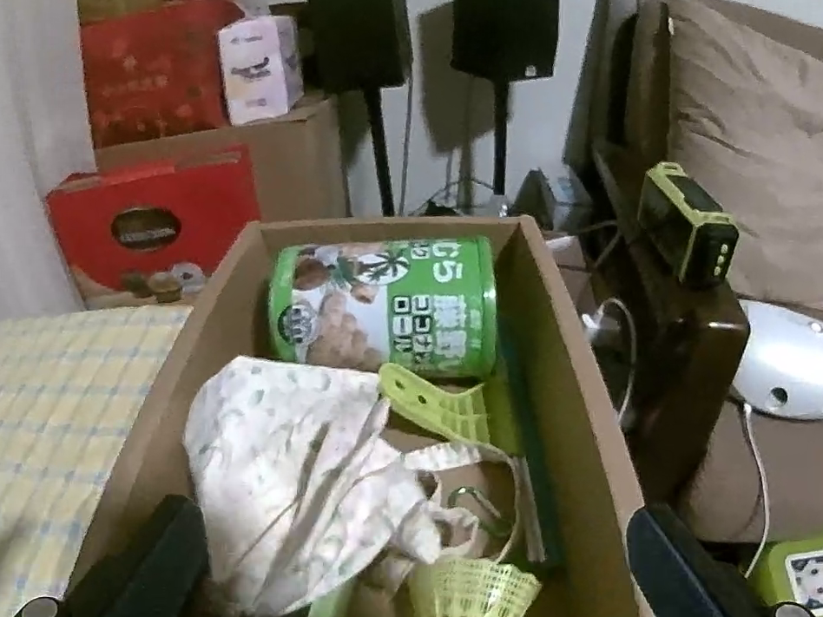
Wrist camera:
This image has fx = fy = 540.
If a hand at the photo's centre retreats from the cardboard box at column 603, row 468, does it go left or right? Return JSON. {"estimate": "left"}
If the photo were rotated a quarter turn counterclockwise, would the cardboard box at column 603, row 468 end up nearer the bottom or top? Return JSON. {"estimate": "top"}
